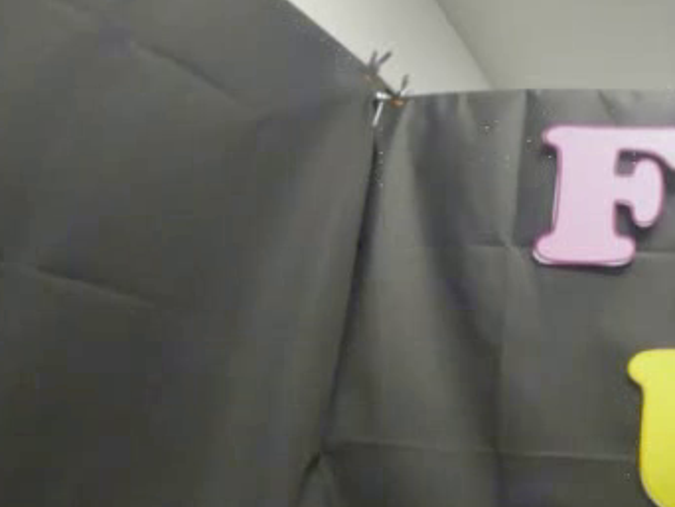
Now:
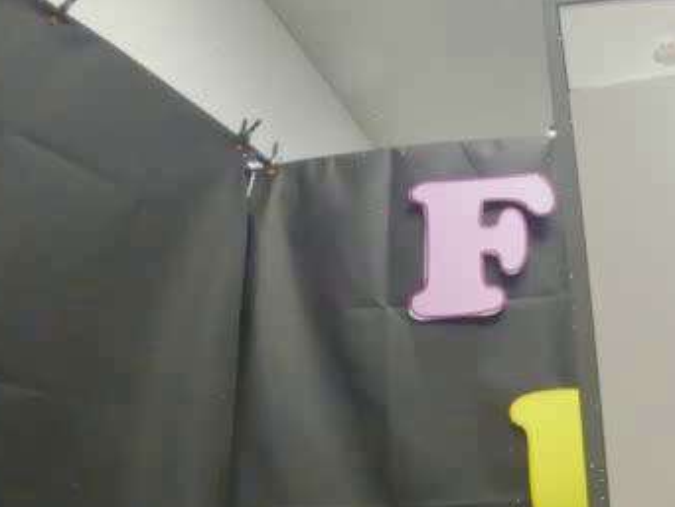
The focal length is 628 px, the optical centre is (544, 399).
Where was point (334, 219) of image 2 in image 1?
[463, 155]
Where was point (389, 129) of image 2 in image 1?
[518, 73]
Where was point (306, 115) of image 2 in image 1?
[432, 53]
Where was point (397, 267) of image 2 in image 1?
[525, 208]
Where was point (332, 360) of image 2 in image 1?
[450, 297]
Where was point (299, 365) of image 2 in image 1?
[414, 300]
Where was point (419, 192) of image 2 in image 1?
[554, 135]
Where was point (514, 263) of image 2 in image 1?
[647, 215]
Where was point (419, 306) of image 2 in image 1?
[544, 250]
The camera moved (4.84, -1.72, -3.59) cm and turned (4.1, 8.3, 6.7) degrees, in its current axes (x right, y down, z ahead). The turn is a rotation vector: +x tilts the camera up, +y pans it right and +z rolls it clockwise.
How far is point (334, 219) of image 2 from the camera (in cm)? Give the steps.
Same point in image 1: (463, 155)
Lens distortion: too large to triangulate
Depth ≈ 127.6 cm
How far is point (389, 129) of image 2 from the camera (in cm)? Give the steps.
Same point in image 1: (518, 73)
Lens distortion: too large to triangulate
Depth ≈ 334.6 cm
